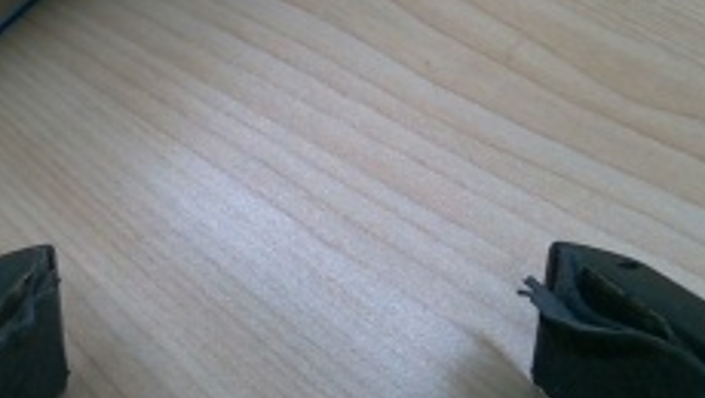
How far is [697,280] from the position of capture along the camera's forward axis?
4.96 inches

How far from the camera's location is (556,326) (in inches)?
3.49

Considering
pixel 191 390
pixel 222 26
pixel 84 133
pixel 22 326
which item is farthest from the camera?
pixel 222 26

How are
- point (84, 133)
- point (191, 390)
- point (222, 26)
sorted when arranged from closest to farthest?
1. point (191, 390)
2. point (84, 133)
3. point (222, 26)

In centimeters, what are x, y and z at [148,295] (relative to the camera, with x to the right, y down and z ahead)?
(-3.4, 1.6, 10.6)

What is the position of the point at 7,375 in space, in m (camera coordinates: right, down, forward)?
(-0.037, 0.019, 0.066)

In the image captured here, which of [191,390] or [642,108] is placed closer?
[191,390]

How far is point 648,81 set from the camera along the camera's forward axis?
0.151 m

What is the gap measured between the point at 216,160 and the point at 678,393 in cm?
8.2

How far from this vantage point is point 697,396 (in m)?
0.069

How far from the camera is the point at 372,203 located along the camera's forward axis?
0.123 metres

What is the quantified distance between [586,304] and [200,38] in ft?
0.301

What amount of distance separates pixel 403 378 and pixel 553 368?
0.91 inches

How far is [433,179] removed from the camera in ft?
0.422

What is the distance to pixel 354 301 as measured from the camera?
0.112 m

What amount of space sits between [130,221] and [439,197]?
0.056 meters

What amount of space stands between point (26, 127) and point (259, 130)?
0.044 metres

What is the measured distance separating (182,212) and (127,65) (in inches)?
1.46

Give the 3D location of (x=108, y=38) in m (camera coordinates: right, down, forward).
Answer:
(-0.051, -0.034, 0.134)

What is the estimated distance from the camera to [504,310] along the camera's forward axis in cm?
11.6

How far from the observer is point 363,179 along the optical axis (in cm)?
12.6

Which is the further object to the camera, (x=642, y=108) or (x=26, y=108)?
(x=642, y=108)

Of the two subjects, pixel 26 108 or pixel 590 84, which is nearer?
pixel 26 108
